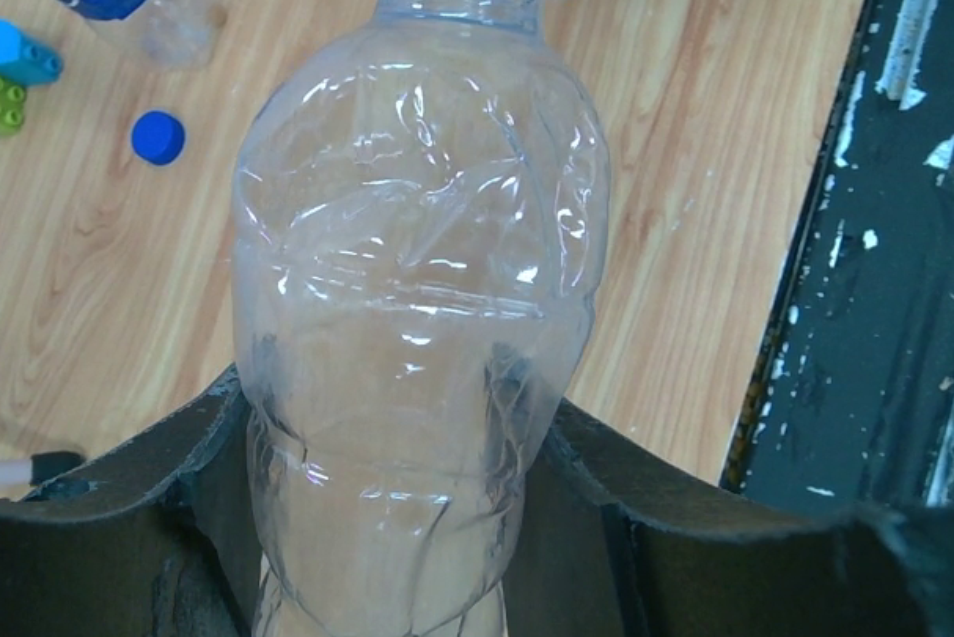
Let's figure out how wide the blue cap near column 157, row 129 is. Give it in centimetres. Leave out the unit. 3.1
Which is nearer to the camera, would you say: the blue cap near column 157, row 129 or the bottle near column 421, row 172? bottle
